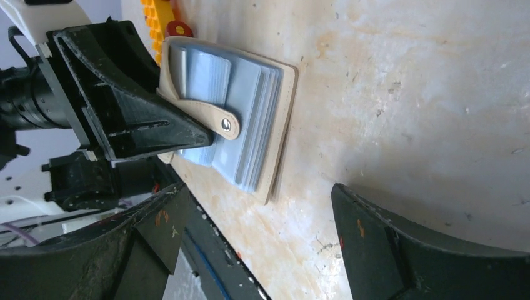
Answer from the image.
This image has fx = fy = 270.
fingertip plane to the blue pockets at x=250, y=106: 60 millimeters.
the yellow toy at x=159, y=25 horizontal side vs hand: Left.
forward distance from the fingertips along the gripper's pointing direction to the yellow toy at x=159, y=25: 208 millimeters.
hand lateral shift for the blue pockets at x=250, y=106: Left by 6 millimeters.
